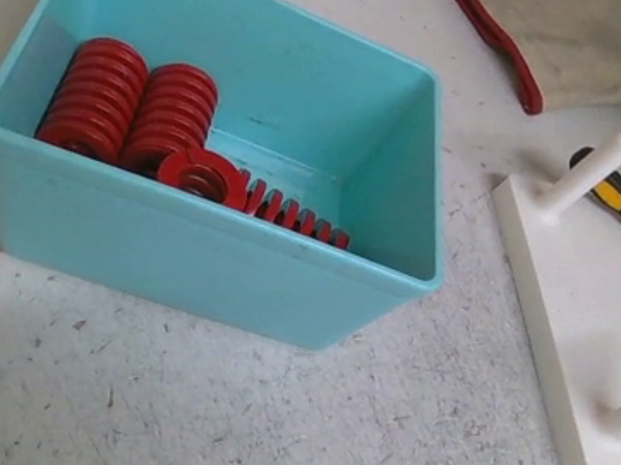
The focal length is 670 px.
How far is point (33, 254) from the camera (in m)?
0.227
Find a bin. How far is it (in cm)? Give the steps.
Location: (196, 256)
Endpoints: (4, 61), (443, 264)
Apparent size = √((443 - 4)² + (264 - 61)²) = 484 px
Physical size ≈ 14.2 cm
Distance = focal length · physical size / apparent size = 670 · 14.2 / 484 = 19.7 cm
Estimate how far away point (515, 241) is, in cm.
34.1
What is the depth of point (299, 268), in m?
0.209
